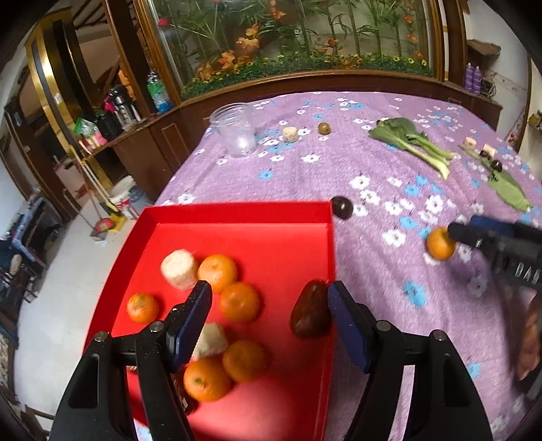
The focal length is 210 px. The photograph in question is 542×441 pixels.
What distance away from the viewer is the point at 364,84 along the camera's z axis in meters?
0.93

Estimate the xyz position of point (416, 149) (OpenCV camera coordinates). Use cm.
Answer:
(23.7, -12.9, 26.0)

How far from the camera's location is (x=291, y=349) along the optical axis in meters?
0.15

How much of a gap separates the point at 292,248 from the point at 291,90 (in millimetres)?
1178

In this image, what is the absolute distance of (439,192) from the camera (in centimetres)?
20.8

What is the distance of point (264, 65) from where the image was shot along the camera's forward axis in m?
0.98

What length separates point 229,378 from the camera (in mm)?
123

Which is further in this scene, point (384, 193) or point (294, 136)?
point (294, 136)

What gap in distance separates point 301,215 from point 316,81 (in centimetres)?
115.3

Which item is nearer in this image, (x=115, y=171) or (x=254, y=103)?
(x=254, y=103)

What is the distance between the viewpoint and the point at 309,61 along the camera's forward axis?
93.5cm

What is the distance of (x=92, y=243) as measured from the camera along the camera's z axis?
5.373ft

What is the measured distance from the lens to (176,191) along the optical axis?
0.32 meters

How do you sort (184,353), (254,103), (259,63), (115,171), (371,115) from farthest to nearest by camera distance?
(115,171) → (259,63) → (254,103) → (371,115) → (184,353)

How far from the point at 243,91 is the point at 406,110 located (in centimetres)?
98.4

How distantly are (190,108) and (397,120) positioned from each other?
4.145 ft

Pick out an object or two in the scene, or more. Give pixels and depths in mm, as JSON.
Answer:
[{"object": "large brown date", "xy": [310, 310], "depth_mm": 138}, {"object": "red tray", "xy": [237, 212], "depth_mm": 227}]

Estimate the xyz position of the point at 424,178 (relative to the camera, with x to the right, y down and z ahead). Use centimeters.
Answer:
(22.0, -7.1, 23.1)
